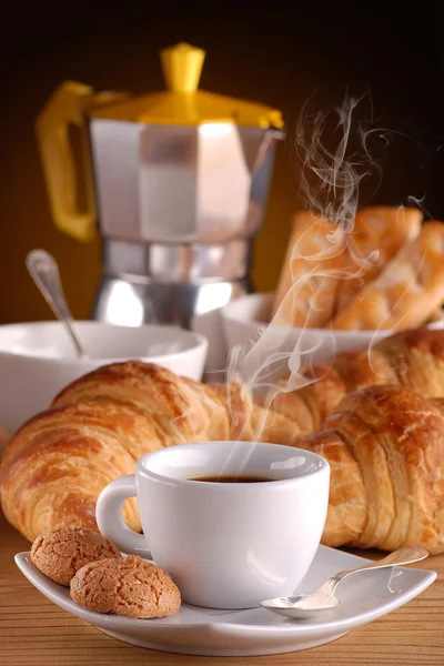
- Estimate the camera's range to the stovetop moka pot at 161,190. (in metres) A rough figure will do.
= 0.93
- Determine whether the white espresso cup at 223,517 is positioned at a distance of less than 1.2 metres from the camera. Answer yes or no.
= Yes.
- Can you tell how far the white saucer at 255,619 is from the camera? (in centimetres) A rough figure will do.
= 58
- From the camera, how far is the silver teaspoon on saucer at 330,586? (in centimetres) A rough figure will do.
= 59
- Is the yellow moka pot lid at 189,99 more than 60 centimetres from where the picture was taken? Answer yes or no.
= Yes.
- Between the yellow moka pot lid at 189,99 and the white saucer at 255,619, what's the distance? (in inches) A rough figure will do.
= 17
